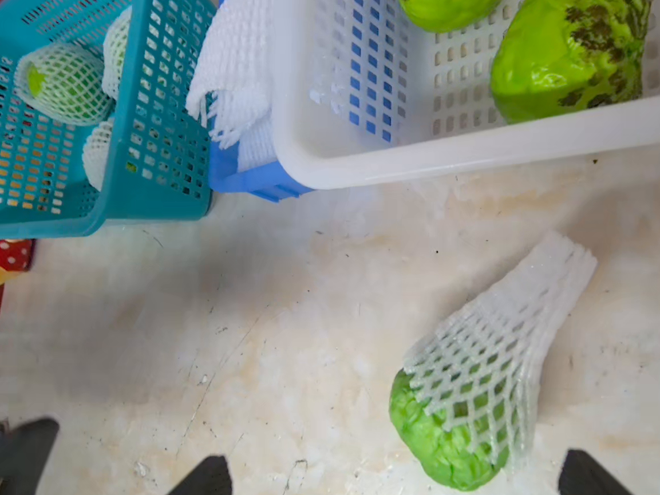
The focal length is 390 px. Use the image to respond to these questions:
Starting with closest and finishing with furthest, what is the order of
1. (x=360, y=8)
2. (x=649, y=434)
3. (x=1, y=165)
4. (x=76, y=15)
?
(x=649, y=434) → (x=360, y=8) → (x=76, y=15) → (x=1, y=165)

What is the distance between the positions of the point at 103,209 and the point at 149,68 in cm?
11.3

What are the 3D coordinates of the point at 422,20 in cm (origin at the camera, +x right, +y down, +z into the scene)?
(5.8, -12.9, 23.4)

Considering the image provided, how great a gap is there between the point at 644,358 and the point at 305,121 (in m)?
0.209

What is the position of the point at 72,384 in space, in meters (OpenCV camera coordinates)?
(-0.305, 0.157, 0.513)

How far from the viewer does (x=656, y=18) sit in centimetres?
18.9

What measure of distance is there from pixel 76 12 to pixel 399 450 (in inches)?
21.44

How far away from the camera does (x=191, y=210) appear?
0.386 metres

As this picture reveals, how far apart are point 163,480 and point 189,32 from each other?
384 millimetres

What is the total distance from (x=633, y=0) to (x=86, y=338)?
0.588 m

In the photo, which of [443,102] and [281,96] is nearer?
[281,96]

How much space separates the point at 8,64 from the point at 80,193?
0.159m

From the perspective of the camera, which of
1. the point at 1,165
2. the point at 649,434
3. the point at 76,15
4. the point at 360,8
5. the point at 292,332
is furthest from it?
the point at 1,165

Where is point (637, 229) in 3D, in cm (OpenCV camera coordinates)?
(16.6, -0.9, 18.4)

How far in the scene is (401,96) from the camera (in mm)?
261

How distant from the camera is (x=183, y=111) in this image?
37.3 centimetres

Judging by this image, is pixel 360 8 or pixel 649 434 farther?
pixel 360 8

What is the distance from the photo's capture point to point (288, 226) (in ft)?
1.114

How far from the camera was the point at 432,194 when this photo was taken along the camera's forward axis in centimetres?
26.1

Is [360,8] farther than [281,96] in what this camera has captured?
Yes

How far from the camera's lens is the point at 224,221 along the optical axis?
39.1 centimetres

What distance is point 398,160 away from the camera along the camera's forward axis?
0.160 meters

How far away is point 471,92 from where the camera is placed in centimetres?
24.7
